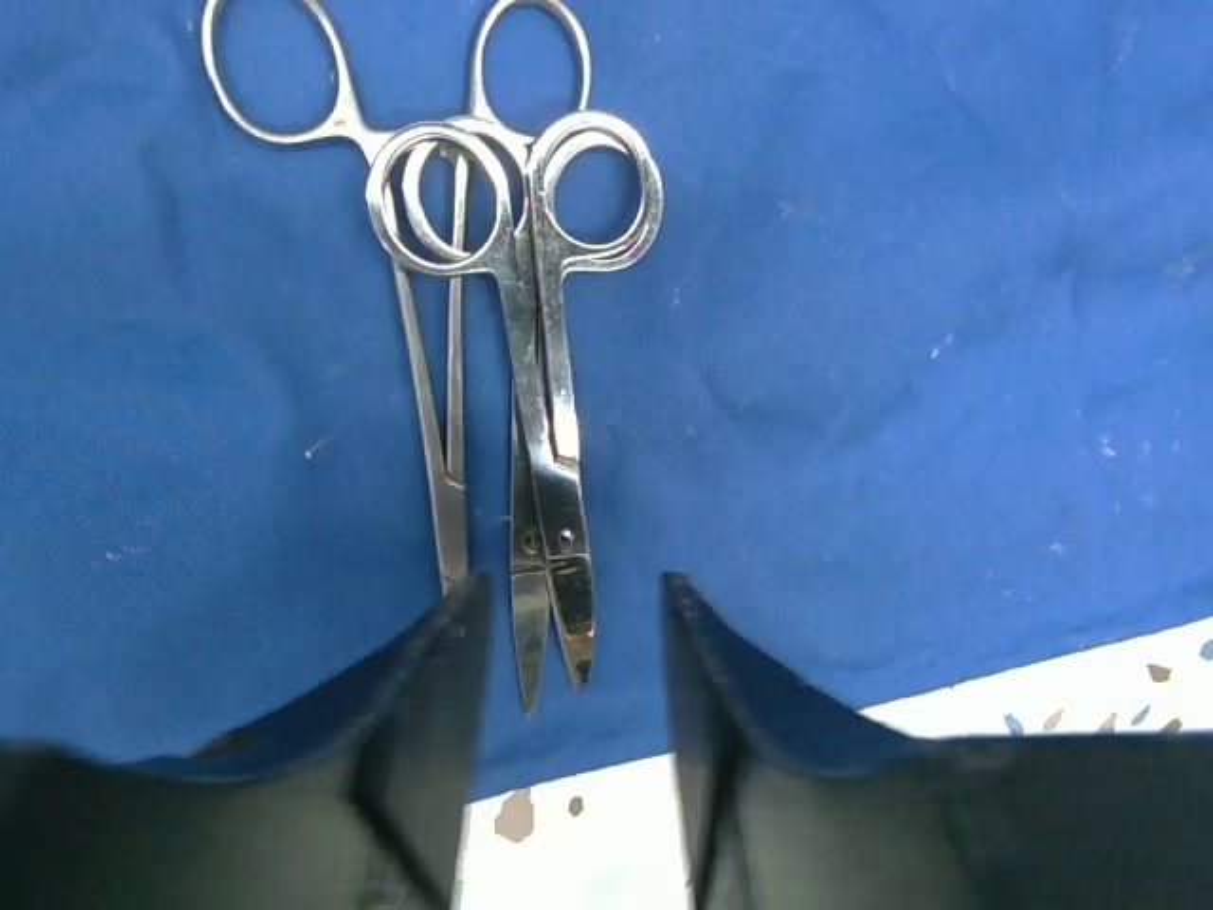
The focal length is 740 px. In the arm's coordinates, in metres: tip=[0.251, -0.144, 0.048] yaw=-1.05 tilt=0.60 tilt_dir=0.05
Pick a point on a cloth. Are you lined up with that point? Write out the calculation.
Cloth: pixel (895, 399)
Where the gripper would land if lowered straight down: (552, 538)
Gap right in the image ≈ 0.088 m
Gap up in the image ≈ 0.028 m
Image right, in the arm's axes = (cos(yaw), sin(yaw)) = (cos(-1.05), sin(-1.05)) = (0.498, -0.867)
Image up, in the arm's axes = (-sin(yaw), cos(yaw)) = (0.867, 0.498)
Move = gap right * image right + gap up * image up = 0.088 * (0.498, -0.867) + 0.028 * (0.867, 0.498) = (0.068, -0.062) m
Target = tip + move = (0.251, -0.144) + (0.068, -0.062) = (0.319, -0.206) m
Length of the move = sqrt(0.068^2 + (-0.062)^2) = 0.092 m
Lined up (within 0.02 m)? 0.092 >= 0.02, so no
